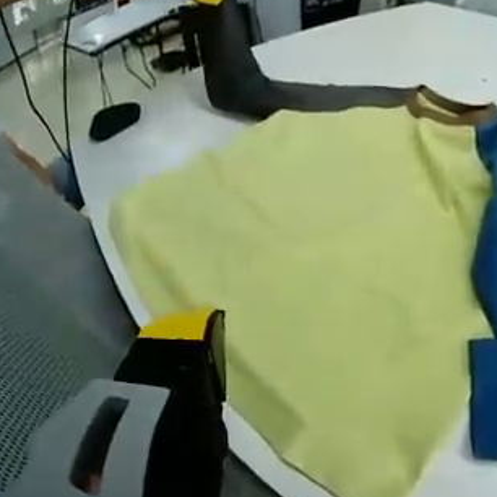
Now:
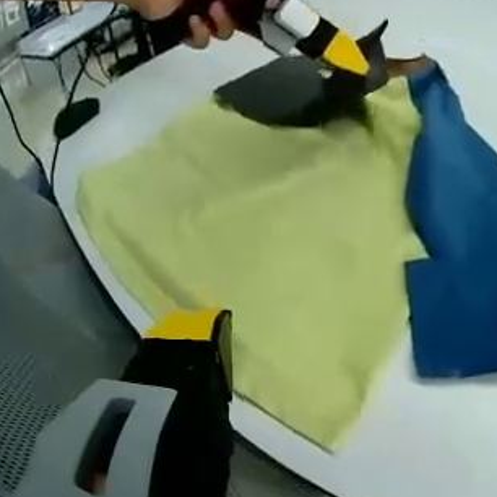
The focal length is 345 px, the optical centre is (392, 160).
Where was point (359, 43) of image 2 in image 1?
moved
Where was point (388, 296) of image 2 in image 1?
[449, 374]
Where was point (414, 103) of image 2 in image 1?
[482, 157]
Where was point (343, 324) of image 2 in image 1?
[401, 400]
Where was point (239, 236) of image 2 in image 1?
[291, 291]
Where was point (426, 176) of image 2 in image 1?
[496, 246]
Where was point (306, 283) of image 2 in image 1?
[363, 353]
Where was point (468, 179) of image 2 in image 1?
out of view
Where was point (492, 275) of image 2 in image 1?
out of view
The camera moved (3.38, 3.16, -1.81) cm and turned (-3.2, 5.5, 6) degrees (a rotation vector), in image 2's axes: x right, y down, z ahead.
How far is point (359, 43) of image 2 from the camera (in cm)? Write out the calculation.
In image 1: it moved, so can't triangulate
Estimated depth ≈ 29.0 cm
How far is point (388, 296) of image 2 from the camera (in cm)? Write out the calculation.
In image 1: (449, 374)
Lens distortion: too large to triangulate
Estimated depth ≈ 21.5 cm
